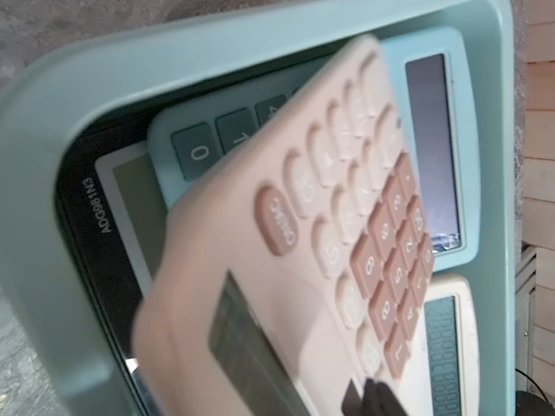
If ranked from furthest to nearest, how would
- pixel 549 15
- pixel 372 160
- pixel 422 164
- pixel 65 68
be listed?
pixel 549 15 → pixel 422 164 → pixel 372 160 → pixel 65 68

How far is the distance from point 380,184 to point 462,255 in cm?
10.5

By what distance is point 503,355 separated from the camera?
242 millimetres

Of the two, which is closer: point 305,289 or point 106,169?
point 305,289

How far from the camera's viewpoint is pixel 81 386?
9.0 centimetres

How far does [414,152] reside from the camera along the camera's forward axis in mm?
177

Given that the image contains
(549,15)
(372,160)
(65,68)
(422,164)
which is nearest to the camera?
(65,68)

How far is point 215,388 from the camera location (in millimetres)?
66

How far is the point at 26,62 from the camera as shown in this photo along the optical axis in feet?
0.625

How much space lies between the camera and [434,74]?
170 mm

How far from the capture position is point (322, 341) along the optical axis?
98mm

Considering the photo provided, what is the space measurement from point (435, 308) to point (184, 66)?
0.189m

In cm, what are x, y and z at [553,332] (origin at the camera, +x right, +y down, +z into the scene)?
(46.8, 19.5, 66.1)

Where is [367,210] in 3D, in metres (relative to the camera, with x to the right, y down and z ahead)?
(0.029, 0.000, 0.124)

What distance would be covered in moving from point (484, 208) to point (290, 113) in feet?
0.500

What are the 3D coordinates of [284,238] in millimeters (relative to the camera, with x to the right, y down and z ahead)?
(2, 6, 90)

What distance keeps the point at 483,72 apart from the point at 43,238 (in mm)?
184

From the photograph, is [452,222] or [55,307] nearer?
[55,307]

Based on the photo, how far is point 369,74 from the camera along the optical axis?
129mm

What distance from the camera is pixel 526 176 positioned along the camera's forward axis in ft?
1.966

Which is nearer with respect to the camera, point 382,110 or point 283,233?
point 283,233

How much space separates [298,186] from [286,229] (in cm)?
1.1

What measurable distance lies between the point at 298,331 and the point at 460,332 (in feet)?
0.577
